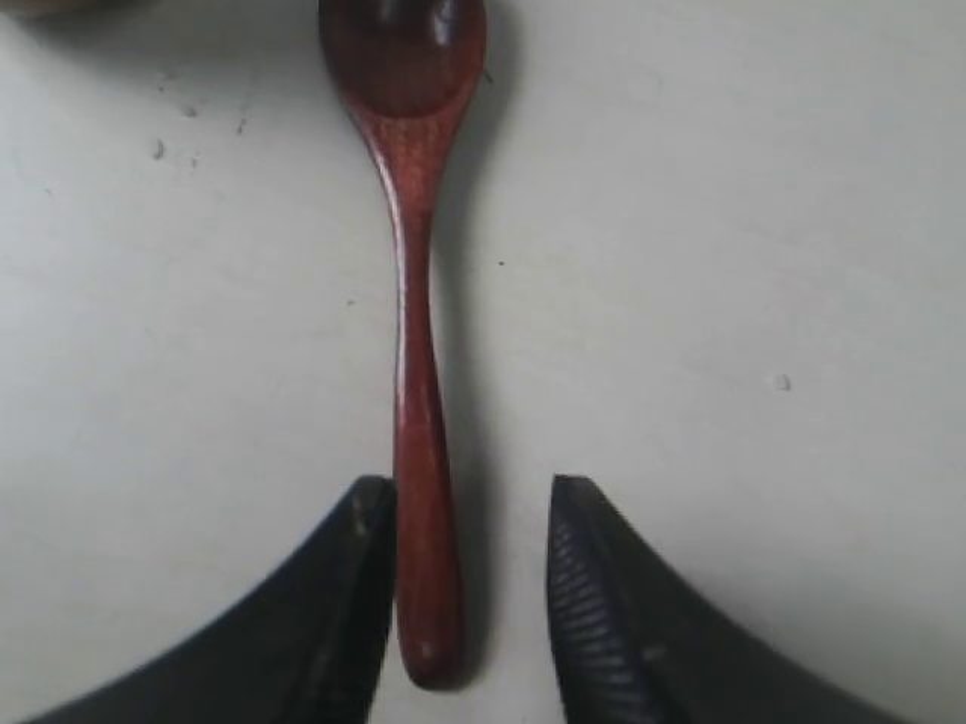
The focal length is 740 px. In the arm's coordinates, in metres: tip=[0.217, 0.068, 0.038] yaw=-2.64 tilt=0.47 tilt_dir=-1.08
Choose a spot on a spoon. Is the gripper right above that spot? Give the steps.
Spoon: pixel (403, 59)
Spot straight below the gripper: (471, 492)
Offset right in the picture ≈ -0.019 m
Offset up in the picture ≈ 0.103 m
Picture right, in the arm's axes = (cos(yaw), sin(yaw)) = (cos(-2.64), sin(-2.64)) = (-0.877, -0.481)
Picture up, in the arm's axes = (-sin(yaw), cos(yaw)) = (0.481, -0.877)
Move = offset right × picture right + offset up × picture up = -0.019 × (-0.877, -0.481) + 0.103 × (0.481, -0.877) = (0.066, -0.081) m
Goal = tip + move = (0.217, 0.068) + (0.066, -0.081) = (0.283, -0.013) m
Length of the move = √(0.066² + (-0.081)²) = 0.104 m
Lined up (within 0.02 m)? 0.104 ≥ 0.02, so no
